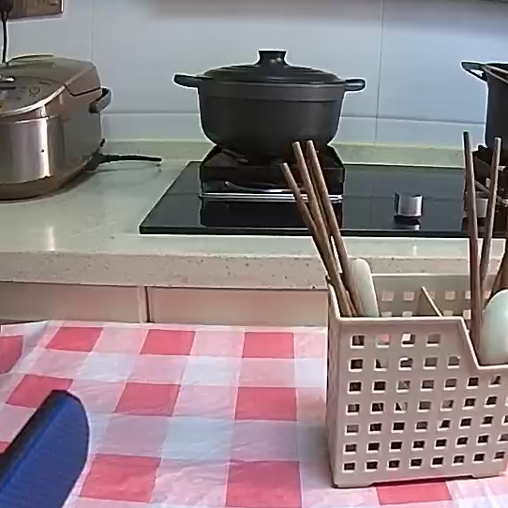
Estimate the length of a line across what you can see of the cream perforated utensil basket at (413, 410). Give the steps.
Actual size ~ 15.7 cm
Edges: (430, 276), (430, 478)
Apparent size = 478 - 276 = 202 px
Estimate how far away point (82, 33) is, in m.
1.082
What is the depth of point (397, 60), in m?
1.159
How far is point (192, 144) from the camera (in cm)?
116.4
